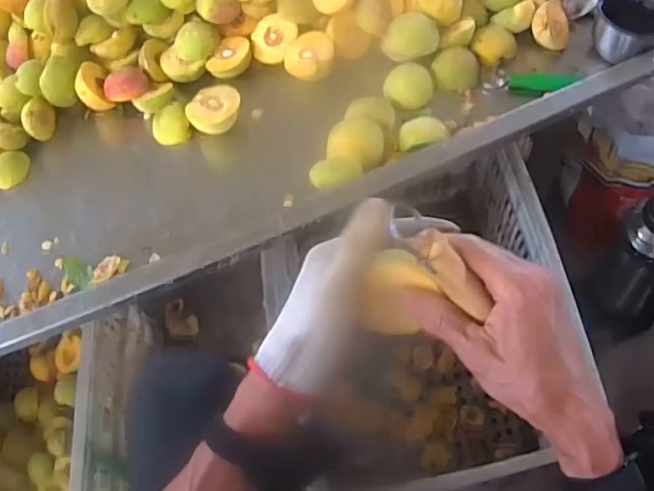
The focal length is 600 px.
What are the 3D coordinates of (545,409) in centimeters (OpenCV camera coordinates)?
(12.7, 10.1, 32.8)

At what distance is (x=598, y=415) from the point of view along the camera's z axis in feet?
1.064

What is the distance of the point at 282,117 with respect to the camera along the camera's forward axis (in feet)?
2.261

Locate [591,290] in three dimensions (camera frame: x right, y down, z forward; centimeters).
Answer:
(42.0, 8.2, 88.5)

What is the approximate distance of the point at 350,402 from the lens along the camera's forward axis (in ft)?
2.902

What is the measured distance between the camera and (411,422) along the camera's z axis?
0.873 meters

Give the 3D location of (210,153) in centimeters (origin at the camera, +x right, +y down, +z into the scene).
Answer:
(-13.9, -10.7, 69.4)

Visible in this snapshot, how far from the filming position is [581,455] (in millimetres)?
315

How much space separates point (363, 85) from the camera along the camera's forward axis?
2.255 feet

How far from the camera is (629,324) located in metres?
0.901

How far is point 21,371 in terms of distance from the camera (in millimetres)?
951

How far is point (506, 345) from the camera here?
343 mm
